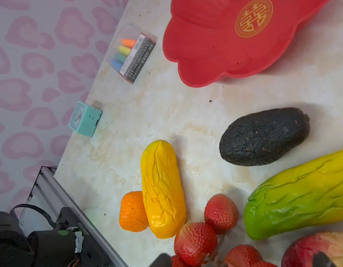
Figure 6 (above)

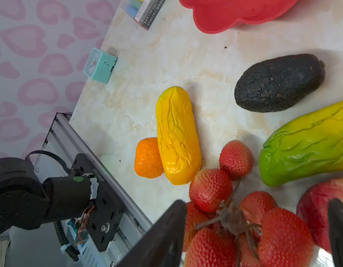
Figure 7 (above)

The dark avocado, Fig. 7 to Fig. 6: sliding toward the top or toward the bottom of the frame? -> toward the bottom
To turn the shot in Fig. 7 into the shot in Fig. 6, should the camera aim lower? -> no
